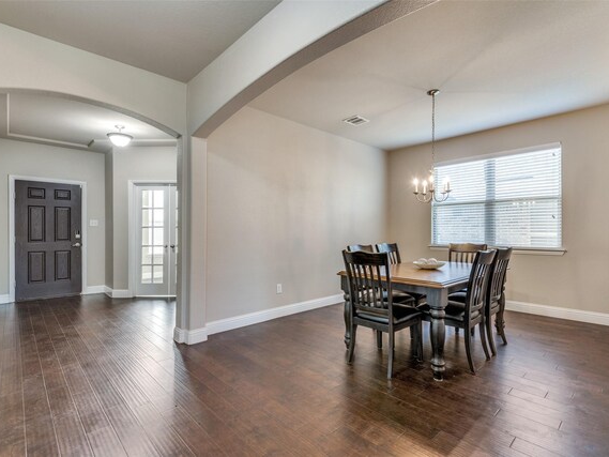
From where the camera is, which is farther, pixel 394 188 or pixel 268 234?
pixel 394 188

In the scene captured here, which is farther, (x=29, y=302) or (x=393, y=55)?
(x=29, y=302)

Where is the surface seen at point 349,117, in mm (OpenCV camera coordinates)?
(615, -1512, 4301)

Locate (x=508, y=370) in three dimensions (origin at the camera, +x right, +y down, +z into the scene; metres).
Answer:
(1.73, 1.20, 2.65)

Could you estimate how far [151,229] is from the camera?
5.83m

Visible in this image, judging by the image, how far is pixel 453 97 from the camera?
142 inches

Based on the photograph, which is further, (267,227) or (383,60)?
(267,227)

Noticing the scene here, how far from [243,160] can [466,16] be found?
2.67m

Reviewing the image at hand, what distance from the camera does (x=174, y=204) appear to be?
19.1ft

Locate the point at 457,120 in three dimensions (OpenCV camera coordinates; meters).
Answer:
(2.13, -1.50, 4.38)

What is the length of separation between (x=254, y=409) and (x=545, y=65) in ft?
12.6

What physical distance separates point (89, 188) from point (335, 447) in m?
6.44

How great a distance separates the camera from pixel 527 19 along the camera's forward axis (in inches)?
89.4

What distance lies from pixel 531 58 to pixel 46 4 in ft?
12.6

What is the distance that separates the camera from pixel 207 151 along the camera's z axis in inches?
142

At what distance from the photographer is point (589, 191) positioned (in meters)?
4.01

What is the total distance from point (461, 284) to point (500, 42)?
78.9 inches

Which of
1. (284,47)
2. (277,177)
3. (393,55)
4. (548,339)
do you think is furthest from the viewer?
(277,177)

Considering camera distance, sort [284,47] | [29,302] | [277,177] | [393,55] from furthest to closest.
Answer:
[29,302] → [277,177] → [393,55] → [284,47]

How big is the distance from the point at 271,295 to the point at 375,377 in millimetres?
2015

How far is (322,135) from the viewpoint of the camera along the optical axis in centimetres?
497

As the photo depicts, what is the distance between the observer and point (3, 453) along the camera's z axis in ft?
5.74

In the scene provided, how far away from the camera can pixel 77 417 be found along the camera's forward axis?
2072 mm
